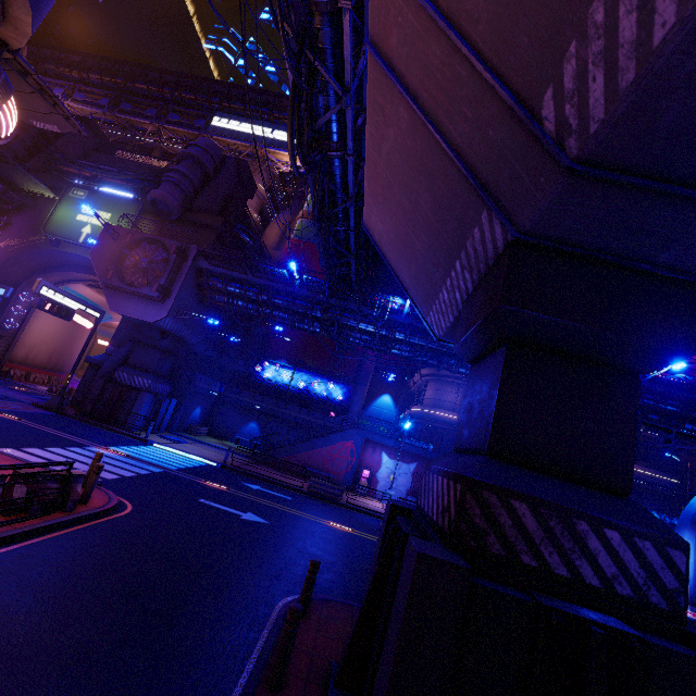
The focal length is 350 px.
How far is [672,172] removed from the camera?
3.84 meters

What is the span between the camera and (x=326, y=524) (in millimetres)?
15727

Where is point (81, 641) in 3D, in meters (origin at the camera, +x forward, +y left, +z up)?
(5.10, 3.91, -4.29)

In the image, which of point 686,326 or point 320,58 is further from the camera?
point 320,58

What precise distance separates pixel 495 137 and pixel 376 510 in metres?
21.6

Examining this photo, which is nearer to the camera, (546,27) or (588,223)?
(546,27)

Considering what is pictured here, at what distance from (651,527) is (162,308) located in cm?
2564

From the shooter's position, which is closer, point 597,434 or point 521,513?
point 521,513

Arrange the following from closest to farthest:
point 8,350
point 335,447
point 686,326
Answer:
point 686,326 → point 335,447 → point 8,350

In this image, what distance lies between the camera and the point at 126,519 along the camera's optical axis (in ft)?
32.1

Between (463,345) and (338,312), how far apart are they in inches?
677

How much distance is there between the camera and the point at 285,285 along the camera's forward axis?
24219mm

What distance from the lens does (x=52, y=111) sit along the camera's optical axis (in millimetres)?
14219

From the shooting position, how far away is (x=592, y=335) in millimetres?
5344

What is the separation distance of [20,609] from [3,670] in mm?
1309

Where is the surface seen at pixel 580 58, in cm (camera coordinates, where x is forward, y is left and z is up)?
(349, -233, 291)

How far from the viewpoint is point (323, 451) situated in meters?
27.7

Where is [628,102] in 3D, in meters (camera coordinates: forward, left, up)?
(3.33, -2.68, 2.35)

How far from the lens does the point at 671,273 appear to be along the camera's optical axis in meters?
5.23

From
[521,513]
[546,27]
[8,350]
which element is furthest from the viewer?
[8,350]

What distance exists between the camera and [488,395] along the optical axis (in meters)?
5.92

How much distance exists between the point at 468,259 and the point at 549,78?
11.5 ft

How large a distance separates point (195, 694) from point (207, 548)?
199 inches
